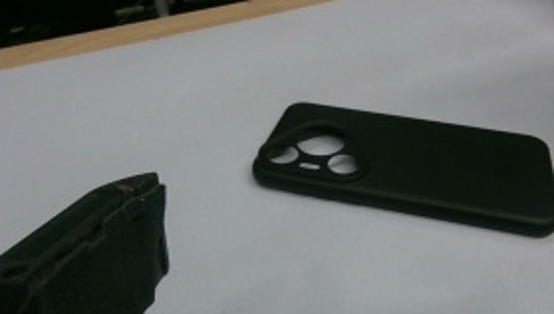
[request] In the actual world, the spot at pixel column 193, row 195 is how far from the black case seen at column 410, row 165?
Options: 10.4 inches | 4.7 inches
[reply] 4.7 inches
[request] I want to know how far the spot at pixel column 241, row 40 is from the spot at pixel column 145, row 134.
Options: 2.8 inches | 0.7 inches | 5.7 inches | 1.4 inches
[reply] 5.7 inches
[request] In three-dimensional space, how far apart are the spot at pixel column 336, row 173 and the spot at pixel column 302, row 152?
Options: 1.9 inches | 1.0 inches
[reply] 1.0 inches
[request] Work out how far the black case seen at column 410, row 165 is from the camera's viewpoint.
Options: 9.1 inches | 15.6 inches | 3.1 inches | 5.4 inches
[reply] 9.1 inches
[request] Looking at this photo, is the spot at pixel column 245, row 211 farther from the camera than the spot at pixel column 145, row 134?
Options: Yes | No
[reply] No
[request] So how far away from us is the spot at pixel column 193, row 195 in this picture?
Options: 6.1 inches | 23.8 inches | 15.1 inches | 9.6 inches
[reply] 9.6 inches
